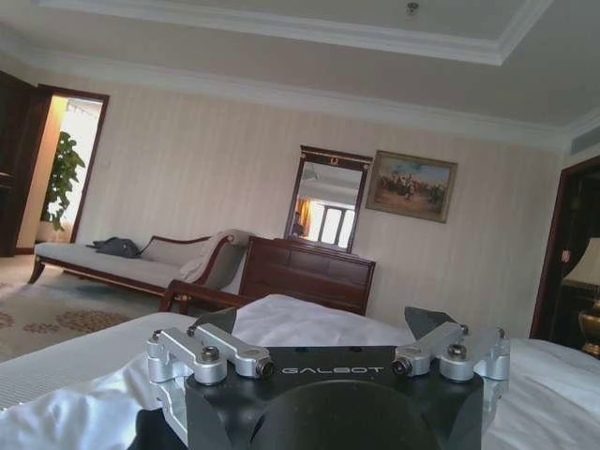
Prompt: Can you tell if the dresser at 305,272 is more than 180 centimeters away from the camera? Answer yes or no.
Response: yes

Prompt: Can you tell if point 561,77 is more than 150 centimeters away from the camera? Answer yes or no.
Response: yes

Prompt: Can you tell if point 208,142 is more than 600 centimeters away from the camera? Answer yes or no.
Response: no

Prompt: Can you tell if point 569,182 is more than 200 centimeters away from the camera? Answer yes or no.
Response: yes

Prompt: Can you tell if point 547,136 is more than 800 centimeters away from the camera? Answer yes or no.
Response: no

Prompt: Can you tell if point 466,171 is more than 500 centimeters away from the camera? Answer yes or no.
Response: no

